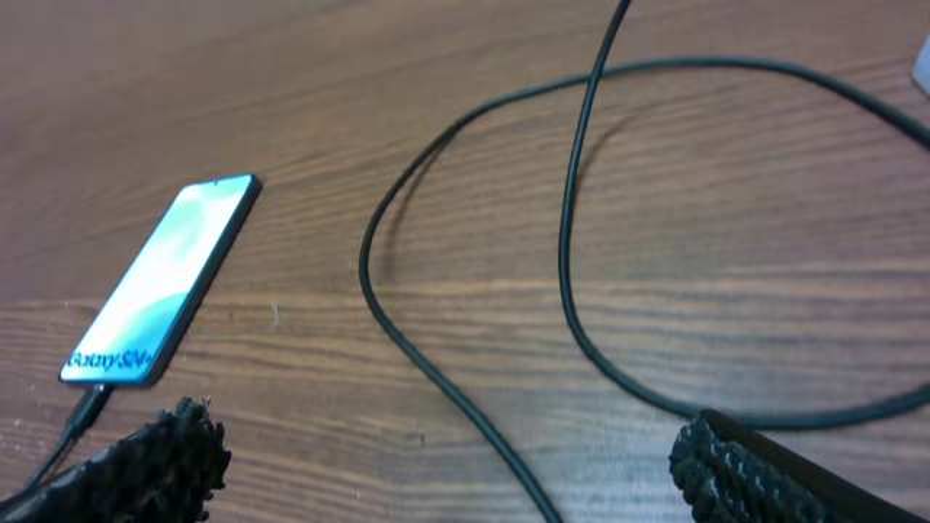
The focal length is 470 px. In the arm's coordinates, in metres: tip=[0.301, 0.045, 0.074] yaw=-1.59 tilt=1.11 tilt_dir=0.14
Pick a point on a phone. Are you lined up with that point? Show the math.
Phone: pixel (124, 350)
Where the gripper would land if lowered vertically: (529, 505)
Offset right in the image: about -0.227 m
Offset up in the image: about 0.089 m
Image right, in the arm's axes = (cos(yaw), sin(yaw)) = (cos(-1.59), sin(-1.59)) = (-0.019, -1.000)
Image up, in the arm's axes = (-sin(yaw), cos(yaw)) = (1.000, -0.019)
Move = offset right * image right + offset up * image up = -0.227 * (-0.019, -1.000) + 0.089 * (1.000, -0.019) = (0.093, 0.225) m
New position = tip + move = (0.301, 0.045) + (0.093, 0.225) = (0.394, 0.270) m
Distance to move = sqrt(0.093^2 + 0.225^2) = 0.243 m
Lined up (within 0.02 m)? 0.243 >= 0.02, so no
